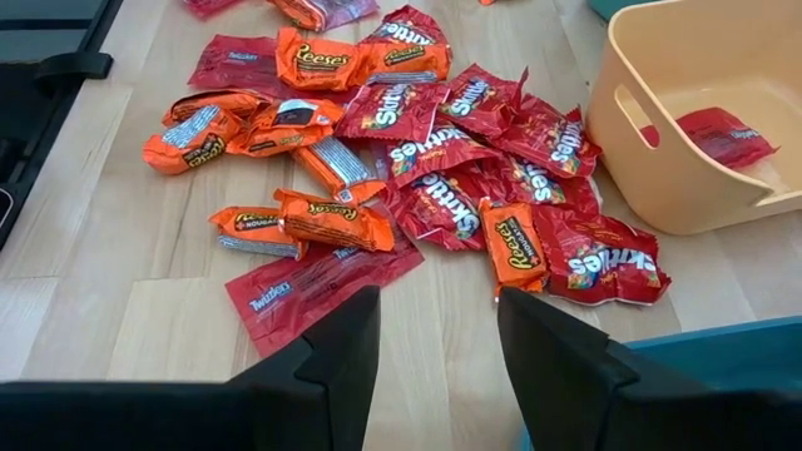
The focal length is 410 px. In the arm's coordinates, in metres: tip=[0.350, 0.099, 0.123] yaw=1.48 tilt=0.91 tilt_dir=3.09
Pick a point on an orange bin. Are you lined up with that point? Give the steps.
Orange bin: pixel (699, 54)
Where the gripper would land if lowered vertically: (434, 386)
Error right in the image ≈ 0.205 m
Error up in the image ≈ 0.228 m
Image right, in the arm's axes = (cos(yaw), sin(yaw)) = (cos(1.48), sin(1.48)) = (0.091, 0.996)
Image up, in the arm's axes = (-sin(yaw), cos(yaw)) = (-0.996, 0.091)
Move = error right * image right + error up * image up = 0.205 * (0.091, 0.996) + 0.228 * (-0.996, 0.091) = (-0.208, 0.225) m
Target = tip + move = (0.350, 0.099) + (-0.208, 0.225) = (0.142, 0.324) m
Distance to move = sqrt((-0.208)^2 + 0.225^2) = 0.306 m
Lined up (within 0.02 m)? 0.306 >= 0.02, so no
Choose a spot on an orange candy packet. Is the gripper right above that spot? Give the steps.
Orange candy packet: pixel (323, 221)
Where the gripper would land if lowered vertically: (434, 386)
Error right in the image ≈ -0.062 m
Error up in the image ≈ 0.087 m
Image right, in the arm's axes = (cos(yaw), sin(yaw)) = (cos(1.48), sin(1.48)) = (0.091, 0.996)
Image up, in the arm's axes = (-sin(yaw), cos(yaw)) = (-0.996, 0.091)
Move = error right * image right + error up * image up = -0.062 * (0.091, 0.996) + 0.087 * (-0.996, 0.091) = (-0.092, -0.054) m
Target = tip + move = (0.350, 0.099) + (-0.092, -0.054) = (0.258, 0.045) m
Distance to move = sqrt((-0.092)^2 + (-0.054)^2) = 0.107 m
Lined up (within 0.02 m)? 0.107 >= 0.02, so no
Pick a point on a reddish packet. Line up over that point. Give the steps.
Reddish packet: pixel (599, 251)
Where the gripper would land if lowered vertically: (434, 386)
Error right in the image ≈ 0.101 m
Error up in the image ≈ 0.073 m
Image right, in the arm's axes = (cos(yaw), sin(yaw)) = (cos(1.48), sin(1.48)) = (0.091, 0.996)
Image up, in the arm's axes = (-sin(yaw), cos(yaw)) = (-0.996, 0.091)
Move = error right * image right + error up * image up = 0.101 * (0.091, 0.996) + 0.073 * (-0.996, 0.091) = (-0.064, 0.107) m
Target = tip + move = (0.350, 0.099) + (-0.064, 0.107) = (0.286, 0.206) m
Distance to move = sqrt((-0.064)^2 + 0.107^2) = 0.125 m
Lined up to begin with (within 0.02 m)? 0.125 >= 0.02, so no
